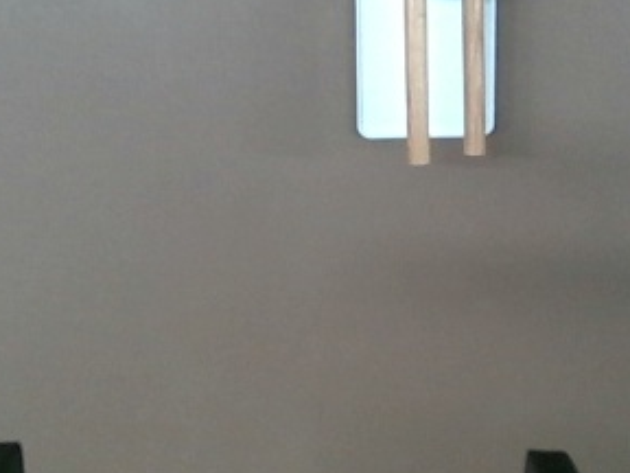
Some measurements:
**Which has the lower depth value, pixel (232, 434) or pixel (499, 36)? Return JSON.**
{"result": "pixel (499, 36)"}

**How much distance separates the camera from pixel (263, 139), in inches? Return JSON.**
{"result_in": 26.7}

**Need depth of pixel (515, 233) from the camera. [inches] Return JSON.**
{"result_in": 26.9}

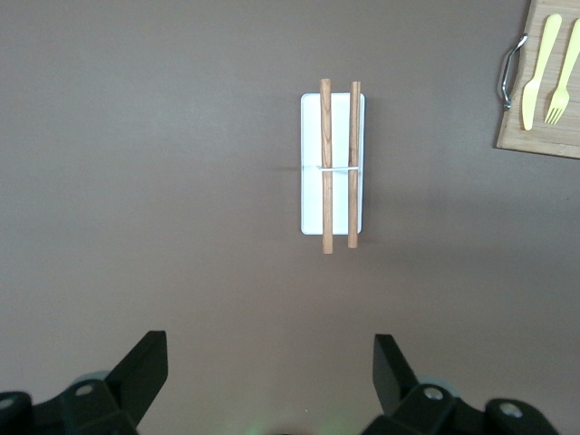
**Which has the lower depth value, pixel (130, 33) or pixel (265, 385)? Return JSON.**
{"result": "pixel (130, 33)"}

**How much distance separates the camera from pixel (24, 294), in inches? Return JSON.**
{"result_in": 26.9}

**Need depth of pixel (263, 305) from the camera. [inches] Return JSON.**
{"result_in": 26.4}

